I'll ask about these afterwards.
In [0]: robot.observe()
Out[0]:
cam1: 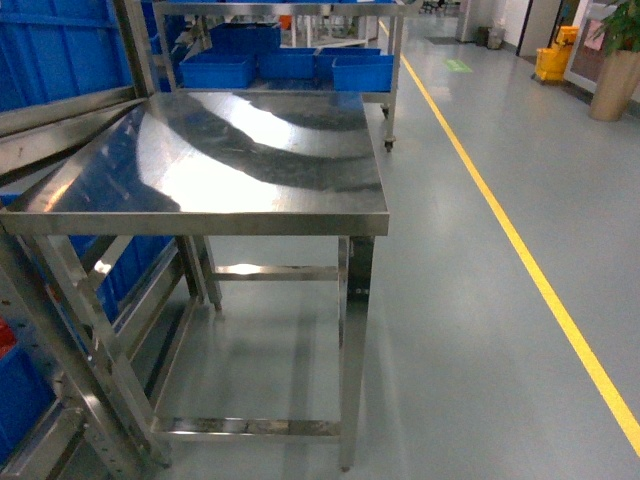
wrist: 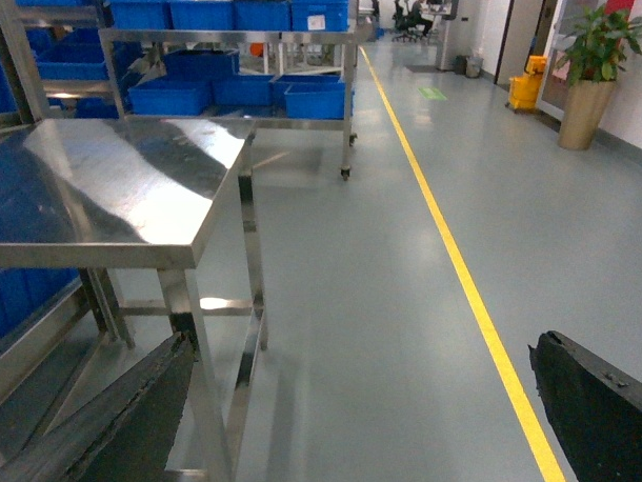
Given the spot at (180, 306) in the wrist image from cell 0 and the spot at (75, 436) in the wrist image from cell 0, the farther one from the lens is the spot at (180, 306) in the wrist image from cell 0.
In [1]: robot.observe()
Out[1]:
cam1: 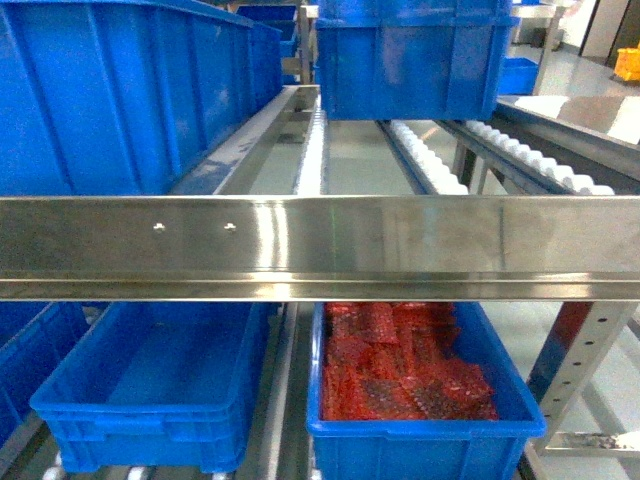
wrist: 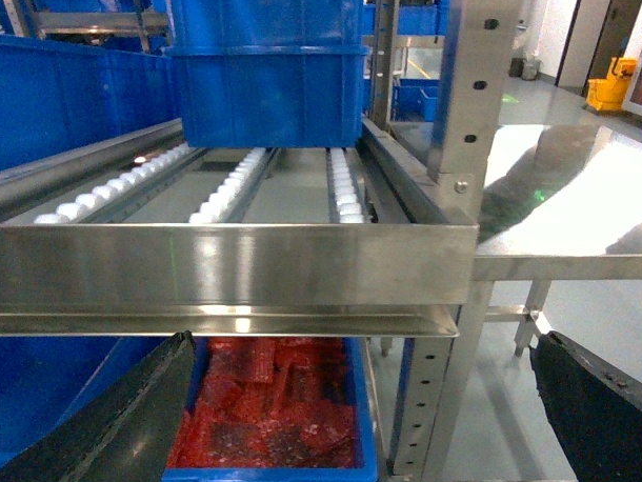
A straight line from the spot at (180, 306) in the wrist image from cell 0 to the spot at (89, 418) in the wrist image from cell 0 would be 0.56 metres long.
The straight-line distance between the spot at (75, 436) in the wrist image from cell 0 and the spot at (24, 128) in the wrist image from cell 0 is 1.20 metres.
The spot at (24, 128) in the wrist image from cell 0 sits 1.02 metres from the camera.
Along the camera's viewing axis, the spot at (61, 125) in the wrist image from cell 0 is 1.04 metres out.
